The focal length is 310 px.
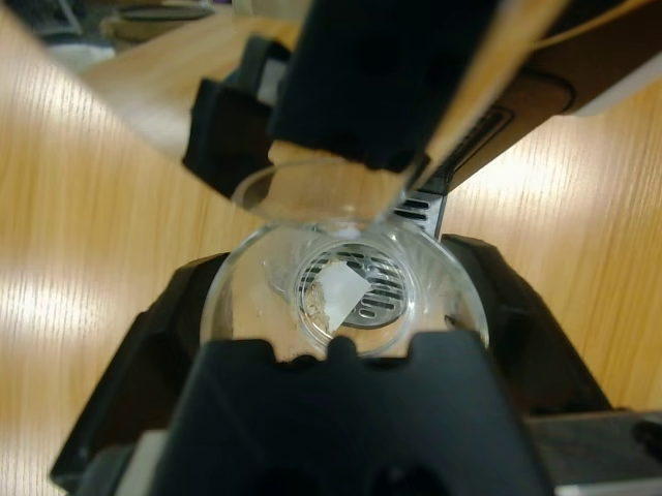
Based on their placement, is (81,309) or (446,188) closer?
(446,188)

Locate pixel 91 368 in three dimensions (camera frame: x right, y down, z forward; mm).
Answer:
(-166, 68, 204)

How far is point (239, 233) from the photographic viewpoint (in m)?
0.191

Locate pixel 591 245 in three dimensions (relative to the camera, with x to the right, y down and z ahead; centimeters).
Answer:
(14.3, -1.3, 17.3)

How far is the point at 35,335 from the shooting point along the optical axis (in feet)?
0.679

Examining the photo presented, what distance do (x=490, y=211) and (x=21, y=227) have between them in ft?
1.002

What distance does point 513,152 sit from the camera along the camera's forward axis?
0.174 metres

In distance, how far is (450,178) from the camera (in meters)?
0.136

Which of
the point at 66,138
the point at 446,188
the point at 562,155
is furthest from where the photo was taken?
the point at 66,138

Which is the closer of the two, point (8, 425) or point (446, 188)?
point (446, 188)

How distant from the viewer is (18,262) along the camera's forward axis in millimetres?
205

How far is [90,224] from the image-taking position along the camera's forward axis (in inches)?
7.84

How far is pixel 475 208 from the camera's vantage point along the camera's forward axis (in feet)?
0.583

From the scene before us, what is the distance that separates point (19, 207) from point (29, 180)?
0.020 m

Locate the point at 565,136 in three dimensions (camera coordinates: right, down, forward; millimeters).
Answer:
(127, -74, 171)

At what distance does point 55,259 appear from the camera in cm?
20.3

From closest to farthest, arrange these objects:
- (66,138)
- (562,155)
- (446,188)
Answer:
1. (446,188)
2. (562,155)
3. (66,138)

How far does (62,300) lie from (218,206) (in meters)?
0.127

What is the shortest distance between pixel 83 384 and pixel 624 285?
345 mm

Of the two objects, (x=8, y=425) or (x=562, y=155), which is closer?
(x=562, y=155)

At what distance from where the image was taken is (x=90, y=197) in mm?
198

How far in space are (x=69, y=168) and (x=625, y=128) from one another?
0.338 m

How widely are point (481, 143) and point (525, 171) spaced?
11.0 cm
